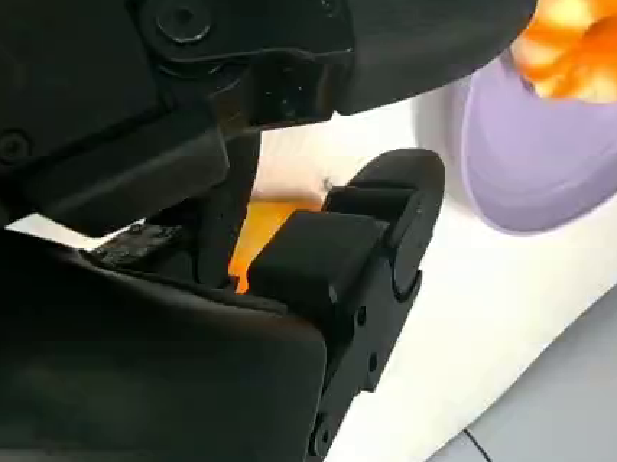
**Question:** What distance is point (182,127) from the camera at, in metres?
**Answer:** Point (182,127) has a depth from the camera of 0.068 metres.

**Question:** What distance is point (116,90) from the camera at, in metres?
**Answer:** Point (116,90) has a depth from the camera of 0.067 metres.

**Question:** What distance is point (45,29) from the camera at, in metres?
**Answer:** Point (45,29) has a depth from the camera of 0.066 metres.

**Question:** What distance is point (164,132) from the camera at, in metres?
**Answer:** Point (164,132) has a depth from the camera of 0.068 metres.

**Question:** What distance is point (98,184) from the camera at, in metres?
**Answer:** Point (98,184) has a depth from the camera of 0.067 metres.

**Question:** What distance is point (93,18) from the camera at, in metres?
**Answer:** Point (93,18) has a depth from the camera of 0.067 metres.

